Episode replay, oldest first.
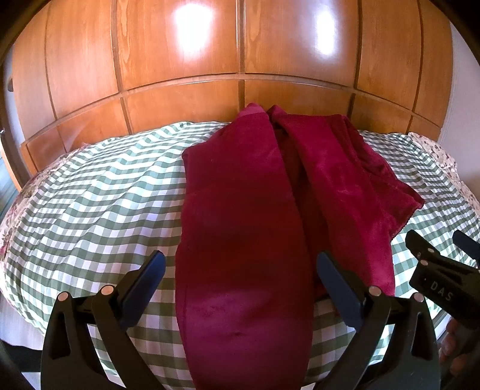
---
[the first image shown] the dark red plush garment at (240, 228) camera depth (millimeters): 220
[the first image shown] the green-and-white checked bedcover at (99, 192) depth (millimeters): 313
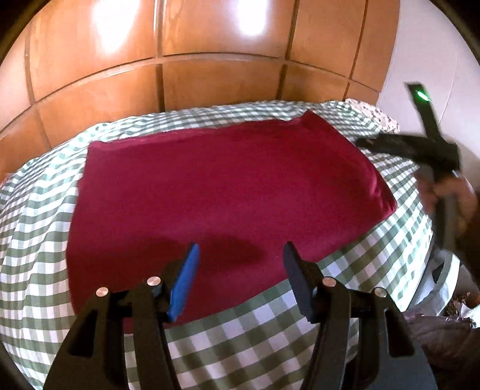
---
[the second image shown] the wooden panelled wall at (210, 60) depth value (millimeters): 396
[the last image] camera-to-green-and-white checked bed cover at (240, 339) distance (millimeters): 123
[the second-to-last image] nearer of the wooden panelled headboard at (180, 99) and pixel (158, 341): pixel (158, 341)
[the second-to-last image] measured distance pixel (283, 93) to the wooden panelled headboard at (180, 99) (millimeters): 344
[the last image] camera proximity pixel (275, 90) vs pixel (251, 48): pixel (251, 48)
